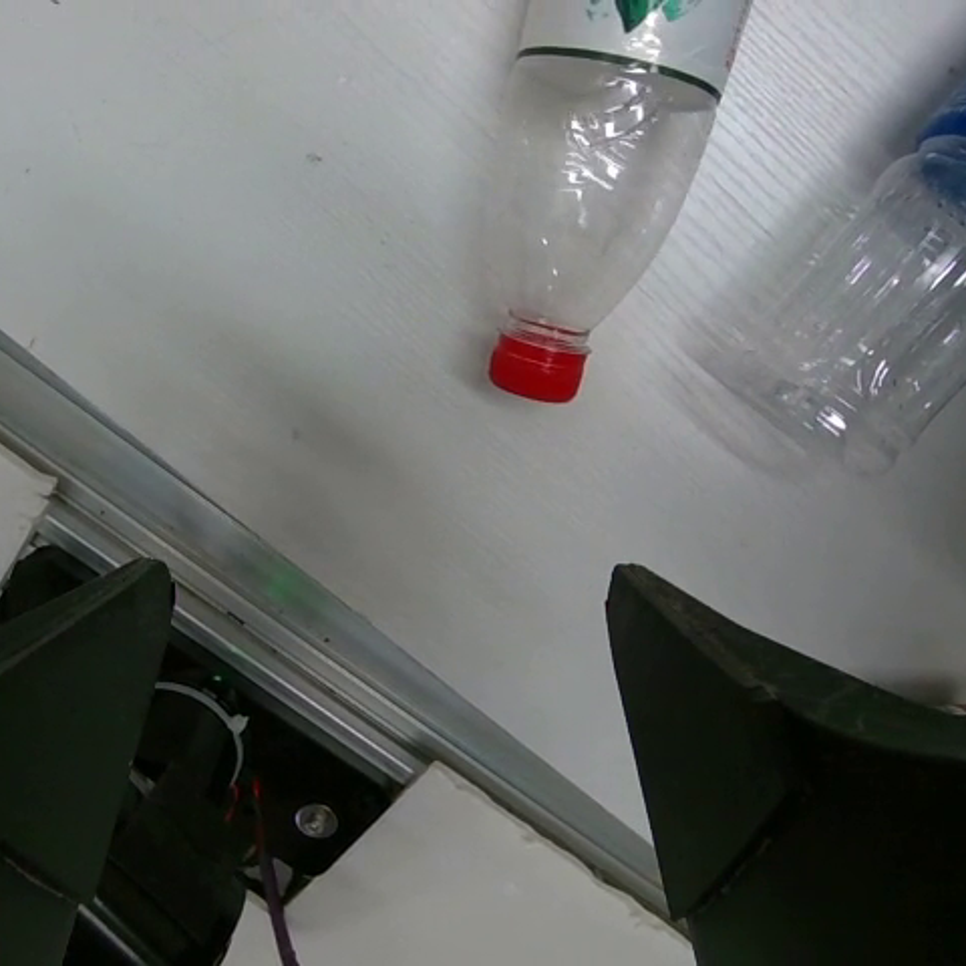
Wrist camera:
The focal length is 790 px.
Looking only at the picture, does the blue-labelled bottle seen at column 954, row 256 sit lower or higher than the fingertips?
higher
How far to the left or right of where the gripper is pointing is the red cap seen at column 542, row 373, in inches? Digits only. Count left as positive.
-1.8
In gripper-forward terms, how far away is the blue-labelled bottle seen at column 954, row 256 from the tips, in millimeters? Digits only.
134
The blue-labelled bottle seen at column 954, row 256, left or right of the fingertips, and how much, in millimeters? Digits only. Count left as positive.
-176
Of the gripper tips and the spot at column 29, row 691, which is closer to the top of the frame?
the gripper tips
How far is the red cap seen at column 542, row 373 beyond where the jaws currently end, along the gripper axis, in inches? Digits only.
4.5
